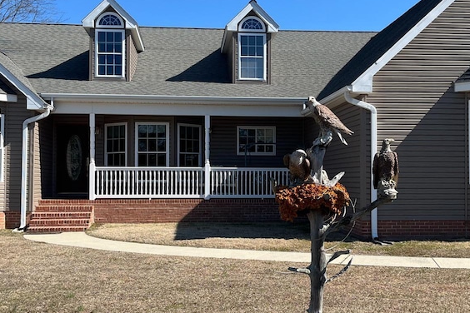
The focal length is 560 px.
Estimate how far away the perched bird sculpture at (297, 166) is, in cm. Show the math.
Endpoints: (292, 152), (306, 180)
Real size ≈ 29.3 cm
Size in the image = √((306 − 292)² + (180 − 152)²) = 31 px
Depth = focal length × real size ÷ size in the image = 560 × 29.3 ÷ 31 = 529.3 cm
